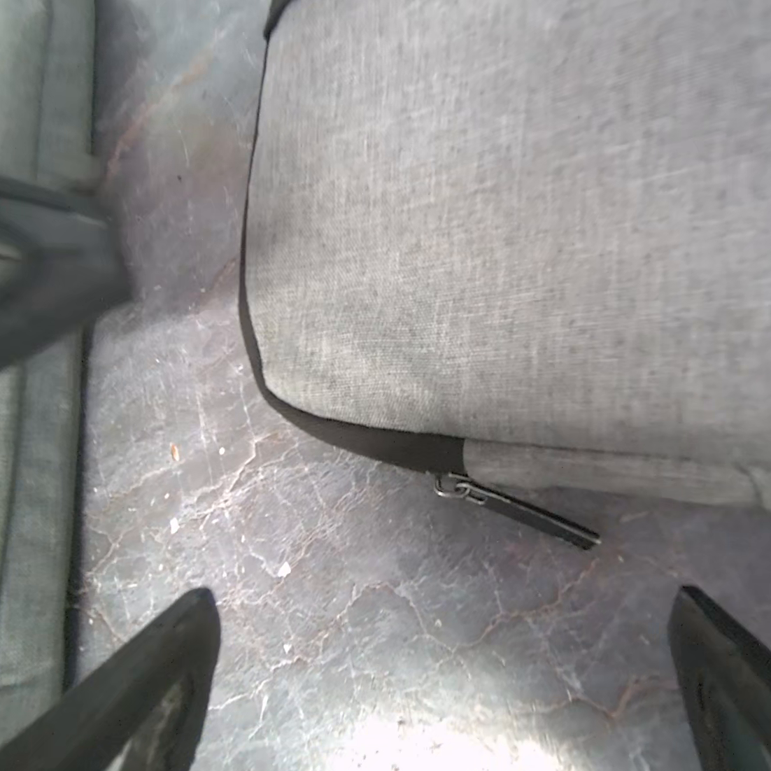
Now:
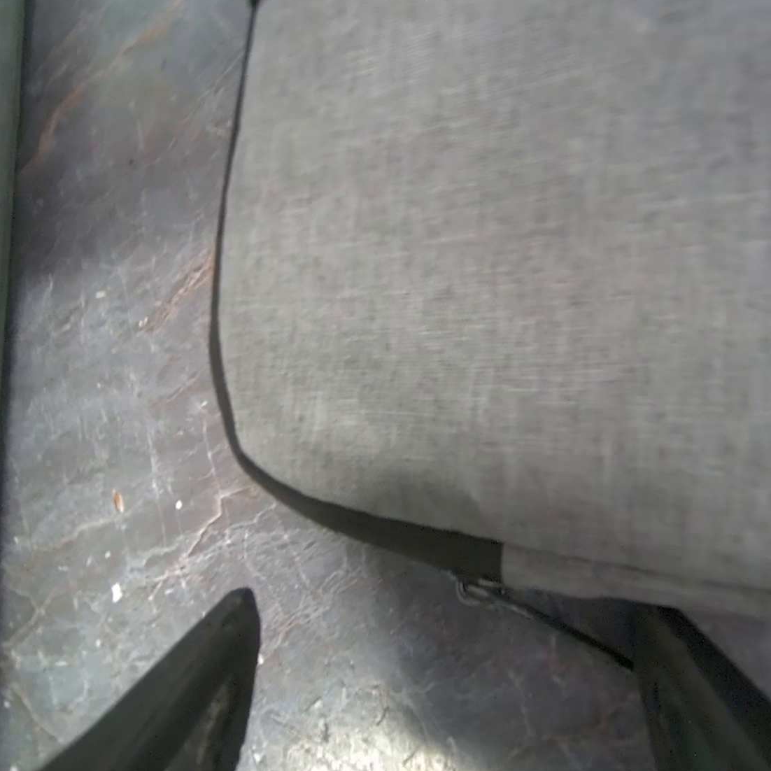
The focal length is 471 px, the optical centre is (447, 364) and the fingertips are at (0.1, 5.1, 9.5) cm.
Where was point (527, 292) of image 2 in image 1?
[474, 238]
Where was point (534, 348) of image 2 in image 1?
[481, 281]
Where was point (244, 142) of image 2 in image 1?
[260, 144]
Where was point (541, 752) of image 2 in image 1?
[510, 626]
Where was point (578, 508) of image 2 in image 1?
[513, 397]
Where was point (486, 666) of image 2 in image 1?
[466, 560]
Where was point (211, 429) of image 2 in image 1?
[246, 388]
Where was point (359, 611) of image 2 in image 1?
[365, 523]
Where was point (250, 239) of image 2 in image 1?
[267, 220]
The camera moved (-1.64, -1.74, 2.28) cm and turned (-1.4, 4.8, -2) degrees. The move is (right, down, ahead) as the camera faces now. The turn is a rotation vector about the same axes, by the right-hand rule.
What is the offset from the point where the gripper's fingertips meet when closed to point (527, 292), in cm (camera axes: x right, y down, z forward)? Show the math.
In image 1: (474, 238)
Lens distortion: small
Without the rotation = (474, 238) rotated by (1.4, -4.8, 2) degrees = (439, 226)
Disparity in x = 439 - 527 = -88 px
Pixels from centre = 439 - 447 = -8 px
Depth = (focal length × move right - pixels from centre × move ahead) / disparity = (471 × (-1.64) - (-8) × 2.28) / (-88) = (-772.44 - (-18.24)) / (-88) = -754.2 / (-88) = 8.6 cm
Right of the camera = (x - centre x) × depth / focal length = (527 - 447) × 8.6 / 471 = 1.5 cm
Down from the camera = (y - centre y) × depth / focal length = (292 - 364) × 8.6 / 471 = -1.3 cm
Offset = (right, down, depth) - fingertips = (1.5, -1.3, 8.6) - (0.1, 5.1, 9.5) = (1.4, -6.4, -0.9) cm
Between the fingers? no
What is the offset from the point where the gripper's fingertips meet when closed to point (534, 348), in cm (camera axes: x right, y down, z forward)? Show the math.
In image 1: (481, 281)
Lens distortion: small
Without the rotation = (481, 281) rotated by (1.4, -4.8, 2) degrees = (445, 270)
Disparity in x = 445 - 534 = -89 px
Pixels from centre = 445 - 447 = -2 px
Depth = (focal length × move right - pixels from centre × move ahead) / disparity = (471 × (-1.64) - (-2) × 2.28) / (-89) = (-772.44 - (-4.56)) / (-89) = -767.88 / (-89) = 8.6 cm
Right of the camera = (x - centre x) × depth / focal length = (534 - 447) × 8.6 / 471 = 1.6 cm
Down from the camera = (y - centre y) × depth / focal length = (348 - 364) × 8.6 / 471 = -0.3 cm
Offset = (right, down, depth) - fingertips = (1.6, -0.3, 8.6) - (0.1, 5.1, 9.5) = (1.5, -5.4, -0.9) cm
Between the fingers? no
